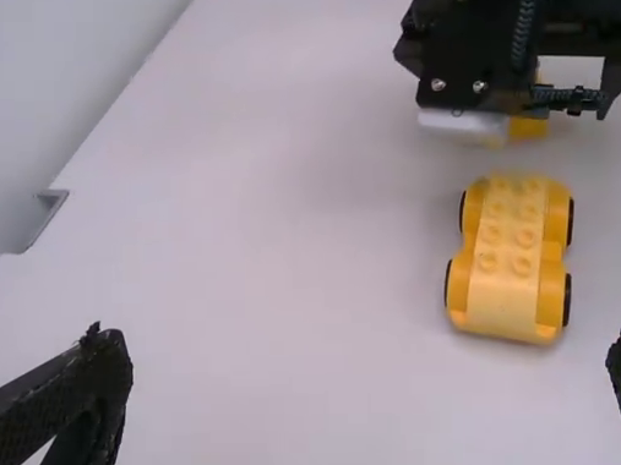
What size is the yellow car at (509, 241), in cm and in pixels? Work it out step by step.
Real span ≈ 8.6 cm
Edges: (506, 338), (512, 175)
Apparent span = √((512 - 506)² + (338 - 175)²) = 163 px
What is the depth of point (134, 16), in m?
0.562
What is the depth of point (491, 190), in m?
0.260
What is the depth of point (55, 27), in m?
0.467
